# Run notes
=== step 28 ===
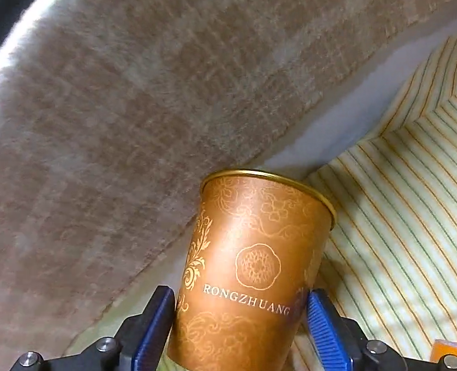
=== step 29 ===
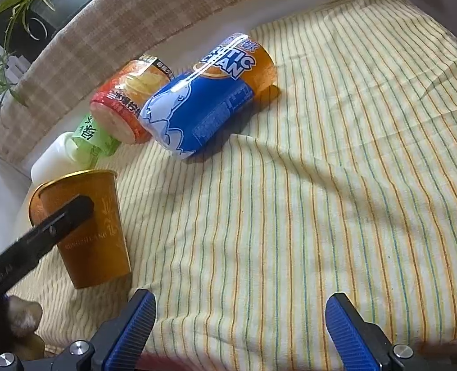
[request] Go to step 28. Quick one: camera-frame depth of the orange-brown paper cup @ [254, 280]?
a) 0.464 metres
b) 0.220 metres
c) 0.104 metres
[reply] c
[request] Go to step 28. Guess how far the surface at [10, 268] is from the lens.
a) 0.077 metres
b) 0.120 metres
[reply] b
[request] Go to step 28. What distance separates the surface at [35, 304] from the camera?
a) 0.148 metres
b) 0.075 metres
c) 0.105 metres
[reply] a
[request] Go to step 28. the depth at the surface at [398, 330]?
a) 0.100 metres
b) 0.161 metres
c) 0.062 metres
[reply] a
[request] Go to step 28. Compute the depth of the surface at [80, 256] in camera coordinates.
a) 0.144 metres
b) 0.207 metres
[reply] a
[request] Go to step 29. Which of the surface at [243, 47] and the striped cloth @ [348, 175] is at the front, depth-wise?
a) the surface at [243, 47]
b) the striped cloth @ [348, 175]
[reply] b
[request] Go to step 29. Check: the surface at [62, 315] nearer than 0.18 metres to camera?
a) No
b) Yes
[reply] a
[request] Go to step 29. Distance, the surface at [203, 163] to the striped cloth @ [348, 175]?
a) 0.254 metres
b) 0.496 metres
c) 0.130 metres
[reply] c
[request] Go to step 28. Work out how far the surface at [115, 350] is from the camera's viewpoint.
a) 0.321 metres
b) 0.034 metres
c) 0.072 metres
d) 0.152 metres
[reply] c
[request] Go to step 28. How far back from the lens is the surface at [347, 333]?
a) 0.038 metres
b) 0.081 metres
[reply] b
